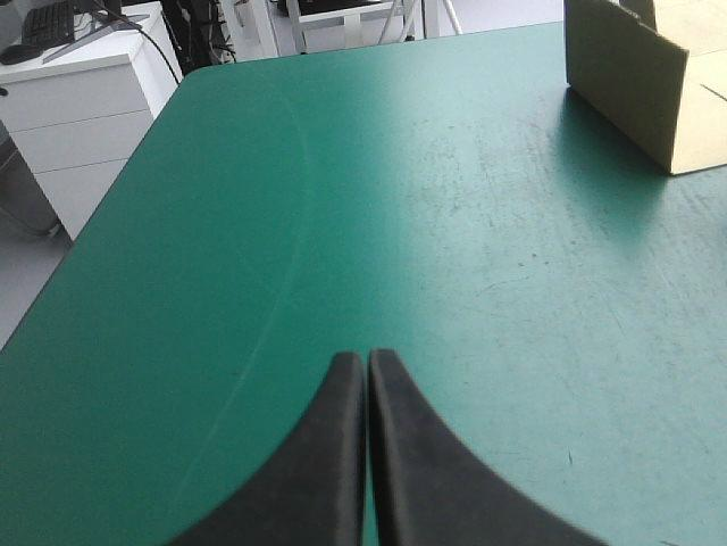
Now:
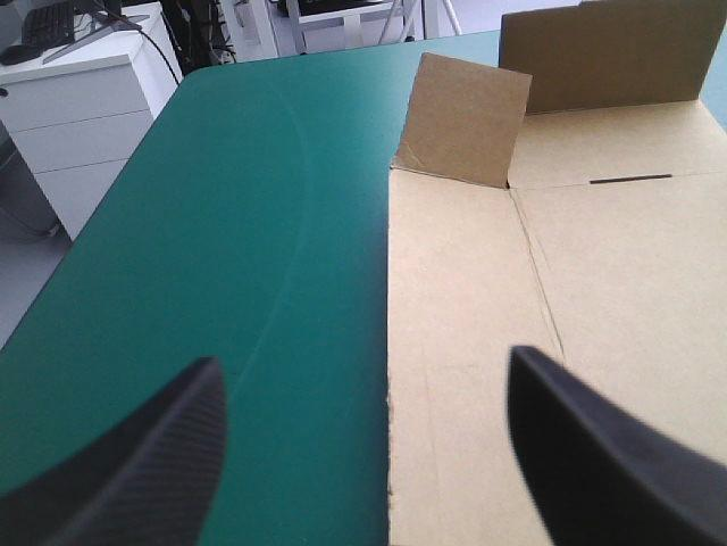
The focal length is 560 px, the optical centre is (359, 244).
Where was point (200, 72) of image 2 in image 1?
[200, 71]
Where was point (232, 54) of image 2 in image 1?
[232, 53]
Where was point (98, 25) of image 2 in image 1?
[98, 25]
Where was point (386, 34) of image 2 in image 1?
[386, 34]
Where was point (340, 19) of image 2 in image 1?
[340, 19]
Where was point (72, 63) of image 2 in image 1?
[71, 62]
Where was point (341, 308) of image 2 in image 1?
[342, 309]
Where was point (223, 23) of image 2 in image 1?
[223, 22]
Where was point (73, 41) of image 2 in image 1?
[73, 41]
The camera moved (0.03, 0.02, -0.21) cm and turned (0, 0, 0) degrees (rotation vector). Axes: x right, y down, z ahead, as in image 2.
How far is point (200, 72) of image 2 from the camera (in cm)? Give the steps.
Same point in image 1: (200, 71)
Lens distortion: small
Corrected for the turn = (200, 71) rotated by (0, 0, 0) degrees = (200, 71)
Parallax in y = 71 - 72 = -1 px, too small to triangulate
Depth ~ 74.8 cm
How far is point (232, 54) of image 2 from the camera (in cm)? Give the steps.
Same point in image 1: (232, 53)
Lens distortion: small
Corrected for the turn = (232, 53) rotated by (0, 0, 0) degrees = (232, 53)
Parallax in y = 53 - 54 = -1 px, too small to triangulate
Depth ~ 239.6 cm
